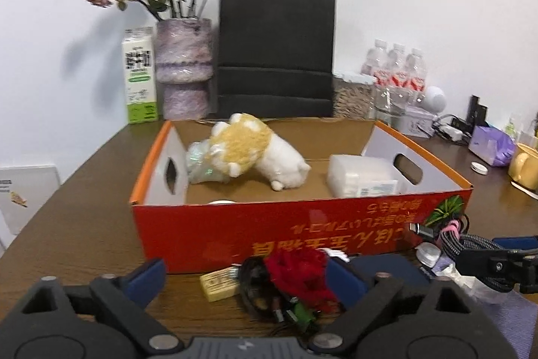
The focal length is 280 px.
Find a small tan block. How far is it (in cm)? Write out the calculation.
Location: (218, 280)
Edges: (202, 290), (237, 279)
Size in pixels = sqrt((237 - 202)^2 + (290 - 279)^2) = 37 px
Real size: about 2.9 cm
Depth = focal length * real size / size in pixels = 280 * 2.9 / 37 = 21.9 cm
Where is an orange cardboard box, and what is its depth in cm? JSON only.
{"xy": [287, 233], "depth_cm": 21.4}
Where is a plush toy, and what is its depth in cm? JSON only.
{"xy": [251, 150], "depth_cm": 31.8}
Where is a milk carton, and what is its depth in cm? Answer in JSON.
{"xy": [139, 79], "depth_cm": 58.8}
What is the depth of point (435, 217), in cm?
23.4
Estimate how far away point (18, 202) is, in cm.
85.7
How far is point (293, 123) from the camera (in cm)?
40.9
